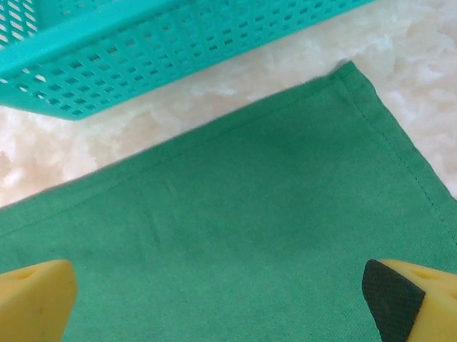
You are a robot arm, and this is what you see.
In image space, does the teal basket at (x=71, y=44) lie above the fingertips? Yes
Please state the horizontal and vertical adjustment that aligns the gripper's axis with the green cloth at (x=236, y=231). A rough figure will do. Right 1 centimeter and down 5 centimeters
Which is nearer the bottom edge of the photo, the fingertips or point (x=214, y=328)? Point (x=214, y=328)
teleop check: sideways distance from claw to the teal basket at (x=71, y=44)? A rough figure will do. Left 6 centimeters
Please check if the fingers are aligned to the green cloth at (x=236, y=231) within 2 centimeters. No
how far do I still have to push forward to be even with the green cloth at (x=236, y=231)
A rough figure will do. 9 centimeters
